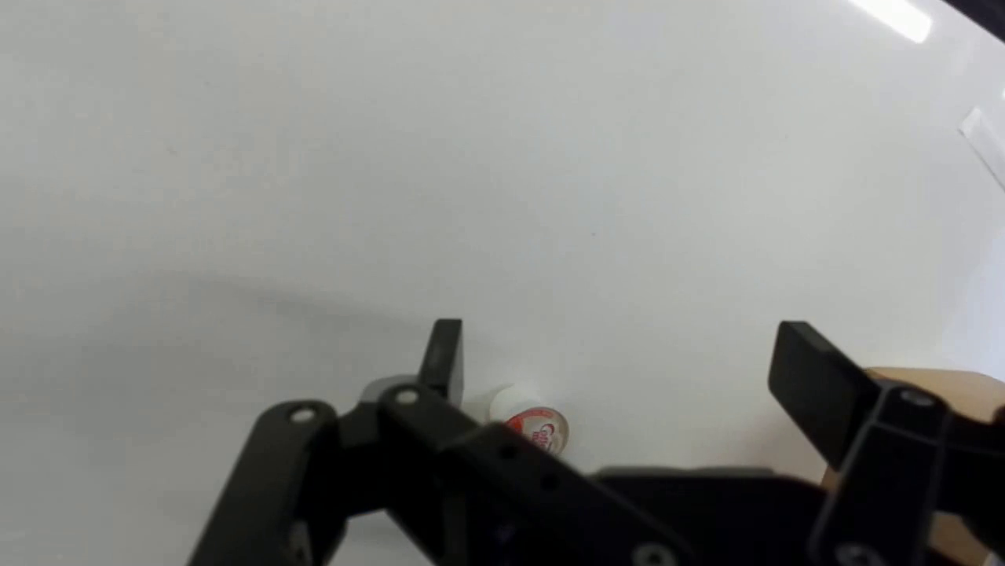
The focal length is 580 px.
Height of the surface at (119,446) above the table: 0 centimetres.
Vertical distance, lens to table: 25 centimetres.
